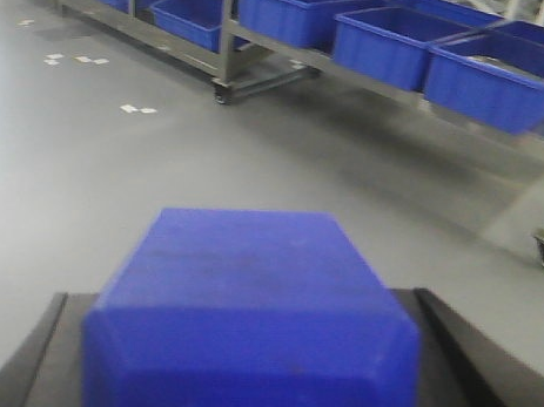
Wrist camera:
Q: How far into the scene is the spot at pixel (111, 330), counting from the camera (metres)?
A: Approx. 0.08 metres.
Q: What's the extra depth of the spot at pixel (24, 25) beyond the spot at pixel (481, 41) (metres)?
A: Approx. 1.04 metres.
Q: Going by depth from the camera, is the spot at pixel (200, 353) the nearer one relative to the spot at pixel (11, 36)? Reply YES or NO.
A: YES.
Q: Is the spot at pixel (66, 13) farther from the camera than the spot at pixel (326, 41), or is it the other way around?
A: The spot at pixel (66, 13).
Q: Say how far the spot at pixel (11, 36) is from the spot at pixel (200, 353). [metres]
A: Approx. 3.19 metres.
